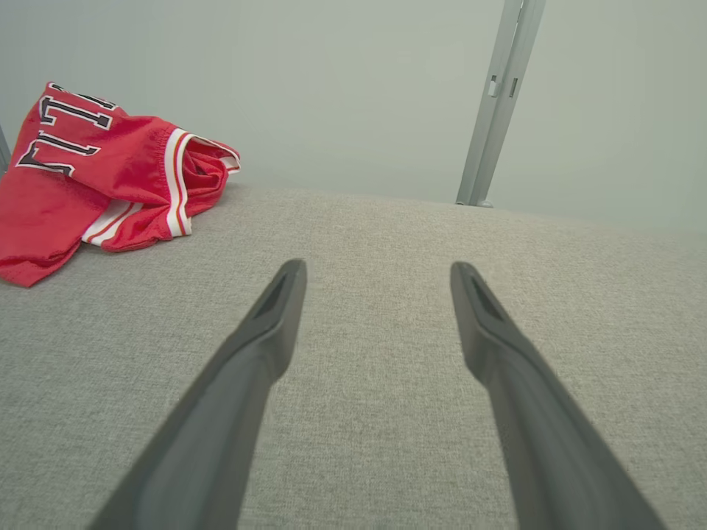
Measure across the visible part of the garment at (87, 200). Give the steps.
Real size ≈ 16.4 cm
Endpoints: (8, 168), (175, 236)
Size in pixels = √((175 − 8)² + (236 − 168)²) = 180 px
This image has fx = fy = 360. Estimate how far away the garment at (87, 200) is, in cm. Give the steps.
Depth = focal length × real size ÷ size in pixels = 360 × 16.4 ÷ 180 = 32.8 cm
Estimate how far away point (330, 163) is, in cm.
76.0
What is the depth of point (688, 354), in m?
0.27
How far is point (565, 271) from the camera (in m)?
0.35
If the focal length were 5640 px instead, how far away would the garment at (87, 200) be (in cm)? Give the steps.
Depth = focal length × real size ÷ size in pixels = 5640 × 16.4 ÷ 180 = 513.9 cm
